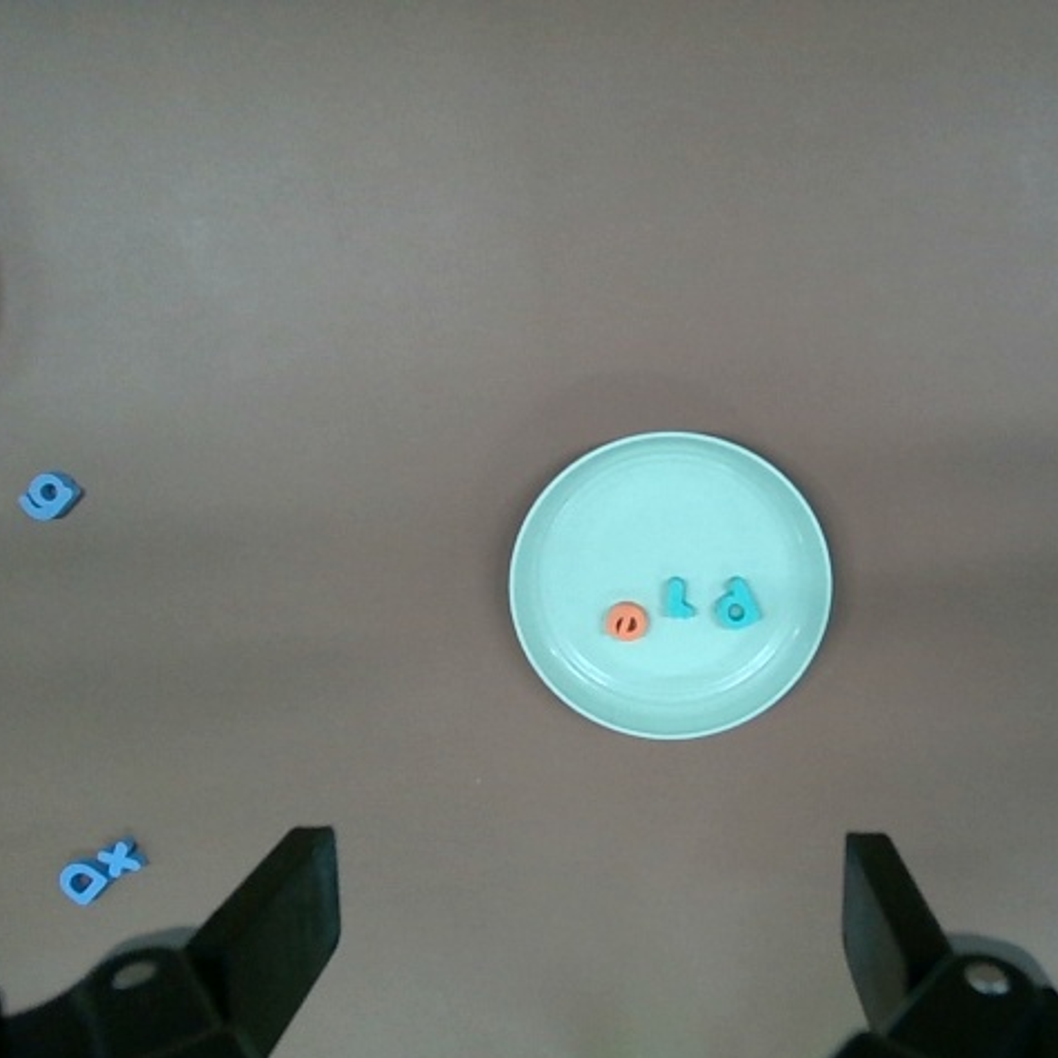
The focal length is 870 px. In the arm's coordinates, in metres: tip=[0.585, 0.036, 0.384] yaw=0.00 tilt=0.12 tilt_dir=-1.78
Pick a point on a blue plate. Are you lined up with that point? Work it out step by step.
Blue plate: pixel (673, 524)
Going straight down, the gripper lands at: (646, 494)
Gap right in the picture ≈ 0.017 m
Gap up in the picture ≈ -0.019 m
Picture right, in the arm's axes = (cos(yaw), sin(yaw)) = (cos(0.00), sin(0.00)) = (1.000, 0.000)
Picture up, in the arm's axes = (-sin(yaw), cos(yaw)) = (0.000, 1.000)
Move = gap right × picture right + gap up × picture up = 0.017 × (1.000, 0.000) + (-0.019) × (0.000, 1.000) = (0.017, -0.019) m
Target = tip + move = (0.585, 0.036) + (0.017, -0.019) = (0.602, 0.017) m
Distance to move = √(0.017² + (-0.019)²) = 0.025 m
Lined up (within 0.02 m)? 0.025 ≥ 0.02, so no
